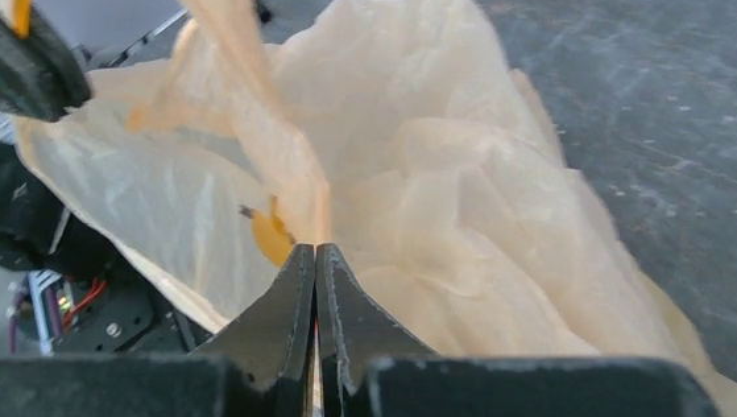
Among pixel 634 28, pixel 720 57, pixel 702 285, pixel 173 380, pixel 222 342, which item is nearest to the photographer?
pixel 173 380

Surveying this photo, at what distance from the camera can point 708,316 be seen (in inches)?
13.33

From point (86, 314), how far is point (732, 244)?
47.5cm

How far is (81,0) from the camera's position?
0.632 meters

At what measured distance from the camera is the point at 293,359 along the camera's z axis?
77 mm

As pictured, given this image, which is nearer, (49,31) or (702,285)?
(49,31)

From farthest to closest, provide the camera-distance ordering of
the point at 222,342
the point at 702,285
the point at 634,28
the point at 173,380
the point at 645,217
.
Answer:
the point at 634,28 > the point at 645,217 > the point at 702,285 > the point at 222,342 > the point at 173,380

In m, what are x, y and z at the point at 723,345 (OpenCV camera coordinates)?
(0.194, 0.075, 0.331)

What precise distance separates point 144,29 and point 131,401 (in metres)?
0.753

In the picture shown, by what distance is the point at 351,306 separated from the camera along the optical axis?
0.099 m

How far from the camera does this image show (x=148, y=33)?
69.1cm

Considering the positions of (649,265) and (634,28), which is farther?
(634,28)

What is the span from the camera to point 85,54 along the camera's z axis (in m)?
0.673

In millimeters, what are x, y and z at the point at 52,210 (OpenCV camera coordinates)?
(-234, 2, 402)

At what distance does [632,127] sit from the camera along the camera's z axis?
40.1 cm

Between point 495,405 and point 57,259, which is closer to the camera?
point 495,405

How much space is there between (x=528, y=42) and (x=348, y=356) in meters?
0.428

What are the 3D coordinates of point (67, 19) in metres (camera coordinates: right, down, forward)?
(-0.357, -0.225, 0.640)

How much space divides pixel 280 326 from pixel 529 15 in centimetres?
44.2

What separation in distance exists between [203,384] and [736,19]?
481 mm

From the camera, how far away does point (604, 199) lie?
0.385 m

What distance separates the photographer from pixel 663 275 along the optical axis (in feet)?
1.165
